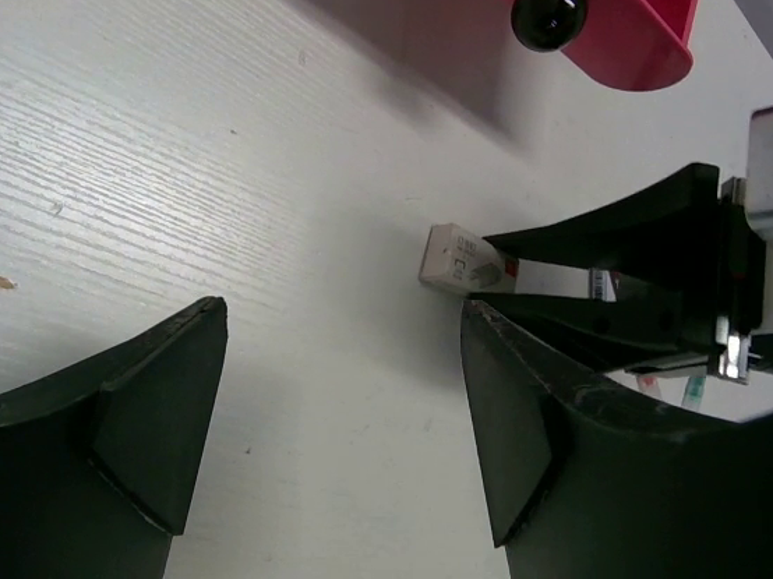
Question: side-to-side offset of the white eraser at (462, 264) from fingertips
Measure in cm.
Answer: 5.7 to the right

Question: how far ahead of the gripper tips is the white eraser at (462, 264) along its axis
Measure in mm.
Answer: 91

